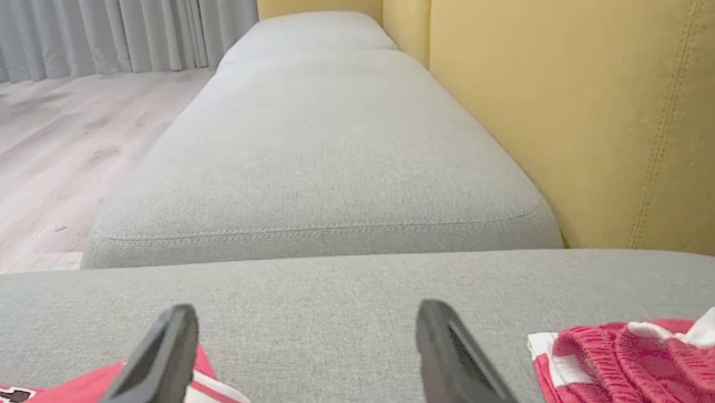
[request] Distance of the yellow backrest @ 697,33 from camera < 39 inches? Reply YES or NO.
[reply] YES
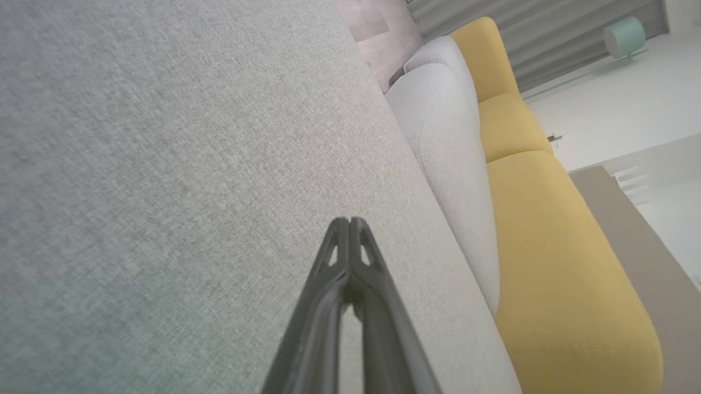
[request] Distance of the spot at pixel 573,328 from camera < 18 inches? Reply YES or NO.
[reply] NO
